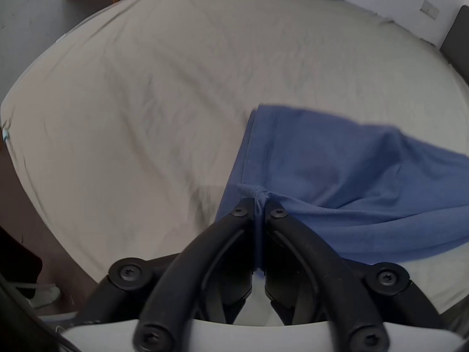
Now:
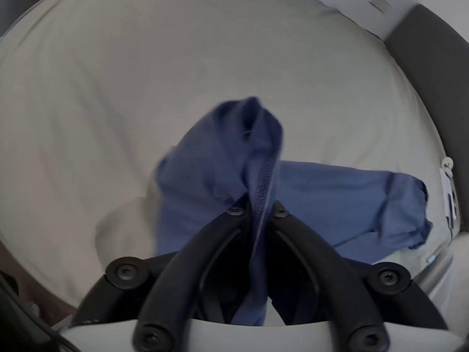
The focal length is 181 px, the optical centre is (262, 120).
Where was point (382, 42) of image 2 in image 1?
[438, 50]
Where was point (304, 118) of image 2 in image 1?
[398, 109]
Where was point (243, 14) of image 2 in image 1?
[318, 22]
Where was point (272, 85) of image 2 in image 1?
[365, 79]
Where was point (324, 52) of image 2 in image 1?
[395, 56]
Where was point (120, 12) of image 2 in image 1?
[201, 15]
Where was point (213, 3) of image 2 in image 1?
[288, 12]
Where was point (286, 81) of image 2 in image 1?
[375, 77]
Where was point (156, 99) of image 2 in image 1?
[264, 82]
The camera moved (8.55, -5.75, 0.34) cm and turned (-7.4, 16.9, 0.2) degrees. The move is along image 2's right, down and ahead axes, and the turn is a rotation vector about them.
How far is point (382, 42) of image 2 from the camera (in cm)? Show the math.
Match in image 1: (438, 50)
Lens distortion: too large to triangulate
Estimated depth ≈ 121.6 cm
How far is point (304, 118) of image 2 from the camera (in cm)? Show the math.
Match in image 1: (398, 109)
Lens distortion: too large to triangulate
Estimated depth ≈ 33.1 cm
